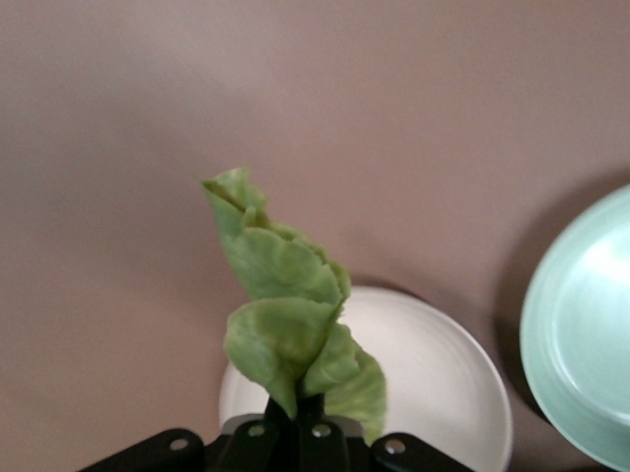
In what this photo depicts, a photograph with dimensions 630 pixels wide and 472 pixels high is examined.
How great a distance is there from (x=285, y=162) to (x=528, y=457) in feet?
0.891

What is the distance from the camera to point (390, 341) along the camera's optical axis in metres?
0.302

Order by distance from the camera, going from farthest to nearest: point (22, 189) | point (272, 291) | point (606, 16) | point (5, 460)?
1. point (5, 460)
2. point (22, 189)
3. point (606, 16)
4. point (272, 291)

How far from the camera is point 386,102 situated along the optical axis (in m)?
0.288

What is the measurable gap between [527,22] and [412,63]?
0.073 meters

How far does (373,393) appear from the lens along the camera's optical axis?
0.484ft

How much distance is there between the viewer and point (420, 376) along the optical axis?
0.303 meters

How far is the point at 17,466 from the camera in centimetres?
37.7

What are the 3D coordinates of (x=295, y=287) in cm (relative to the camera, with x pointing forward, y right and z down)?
(14.2, -0.6, 1.7)

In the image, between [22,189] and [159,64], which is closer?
[159,64]

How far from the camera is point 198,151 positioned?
0.313 m

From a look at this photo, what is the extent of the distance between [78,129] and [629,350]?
16.08 inches

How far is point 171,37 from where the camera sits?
304 mm

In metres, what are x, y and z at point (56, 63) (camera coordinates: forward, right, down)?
(0.318, -0.183, -0.122)

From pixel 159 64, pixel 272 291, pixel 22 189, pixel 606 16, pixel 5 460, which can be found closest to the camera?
pixel 272 291

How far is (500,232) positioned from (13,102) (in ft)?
1.172

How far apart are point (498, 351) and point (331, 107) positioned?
202mm

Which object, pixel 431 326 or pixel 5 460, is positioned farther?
pixel 5 460

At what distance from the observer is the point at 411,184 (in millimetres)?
293

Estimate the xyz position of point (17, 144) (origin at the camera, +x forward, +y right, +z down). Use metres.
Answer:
(0.332, -0.220, -0.068)

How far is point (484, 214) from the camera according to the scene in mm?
289

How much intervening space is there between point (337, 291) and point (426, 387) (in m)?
0.194

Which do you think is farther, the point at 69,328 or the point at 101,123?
the point at 69,328
